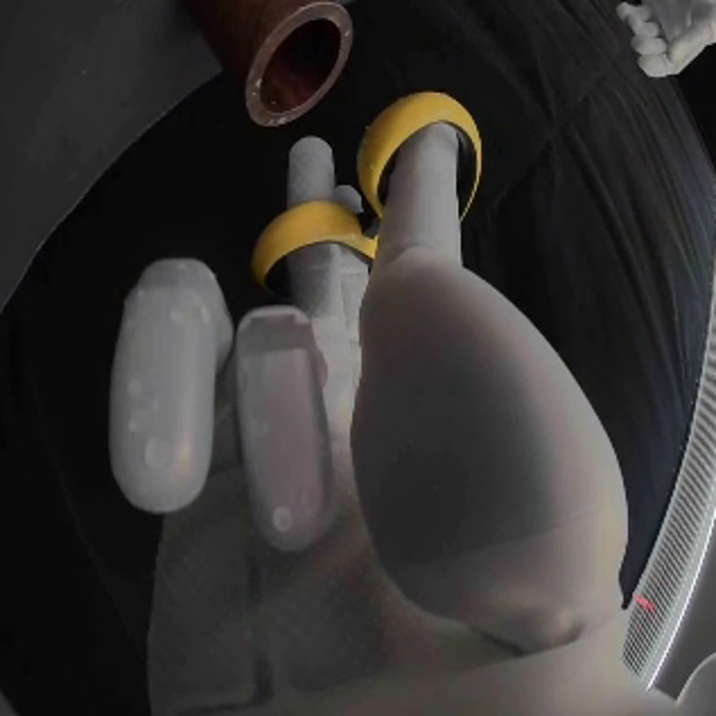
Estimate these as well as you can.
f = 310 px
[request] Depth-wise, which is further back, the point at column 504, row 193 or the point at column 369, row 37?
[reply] point at column 504, row 193
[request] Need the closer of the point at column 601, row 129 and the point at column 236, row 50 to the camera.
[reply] point at column 236, row 50
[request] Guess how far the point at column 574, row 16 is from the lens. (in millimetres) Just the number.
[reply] 719
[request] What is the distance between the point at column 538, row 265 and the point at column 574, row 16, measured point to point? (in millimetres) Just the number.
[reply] 1062
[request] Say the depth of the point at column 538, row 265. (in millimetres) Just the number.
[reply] 670
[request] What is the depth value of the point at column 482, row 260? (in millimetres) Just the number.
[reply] 629
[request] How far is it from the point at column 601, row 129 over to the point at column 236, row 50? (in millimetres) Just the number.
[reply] 1239
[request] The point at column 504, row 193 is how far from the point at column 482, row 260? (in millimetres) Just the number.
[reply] 167
